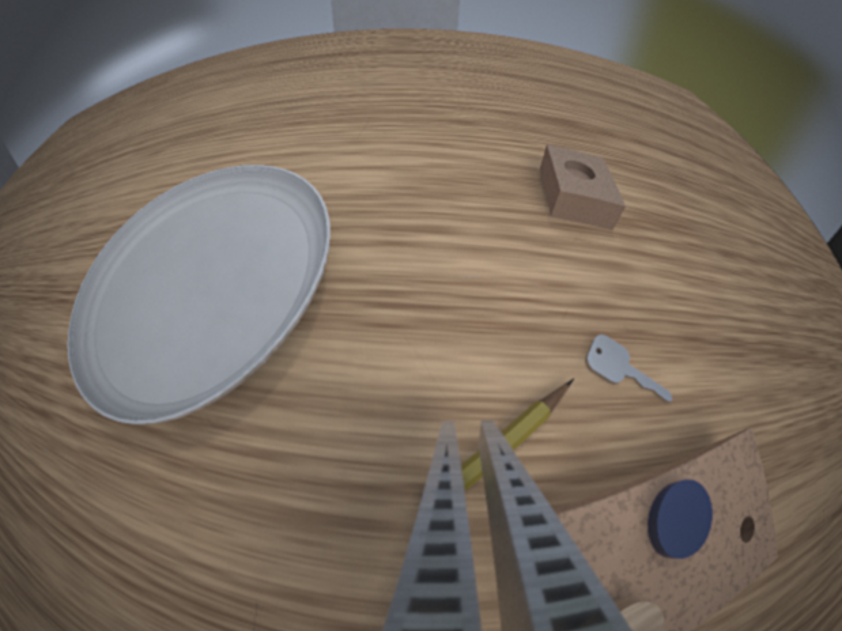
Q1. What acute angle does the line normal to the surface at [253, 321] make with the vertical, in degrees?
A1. 0

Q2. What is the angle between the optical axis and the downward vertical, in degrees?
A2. 32

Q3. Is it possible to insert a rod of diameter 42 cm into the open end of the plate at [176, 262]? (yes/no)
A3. no

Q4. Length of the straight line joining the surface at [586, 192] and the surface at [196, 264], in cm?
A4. 26

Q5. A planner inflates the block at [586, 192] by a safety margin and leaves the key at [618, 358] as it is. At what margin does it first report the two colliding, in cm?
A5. 9

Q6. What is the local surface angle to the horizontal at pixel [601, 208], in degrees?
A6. 90

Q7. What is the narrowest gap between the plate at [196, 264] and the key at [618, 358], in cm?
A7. 14

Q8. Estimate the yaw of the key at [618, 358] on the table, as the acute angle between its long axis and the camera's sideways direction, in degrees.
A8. 35

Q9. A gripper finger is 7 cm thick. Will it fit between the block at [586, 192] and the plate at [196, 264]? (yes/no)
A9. yes

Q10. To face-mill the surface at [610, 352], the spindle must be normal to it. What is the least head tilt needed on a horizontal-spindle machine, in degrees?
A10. 90

